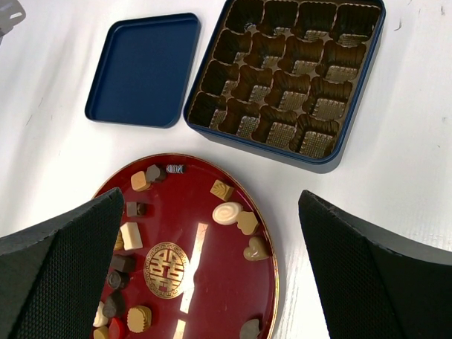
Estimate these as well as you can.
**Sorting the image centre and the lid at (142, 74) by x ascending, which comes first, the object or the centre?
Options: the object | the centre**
the object

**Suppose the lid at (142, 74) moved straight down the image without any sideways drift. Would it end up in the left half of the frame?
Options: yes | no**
yes

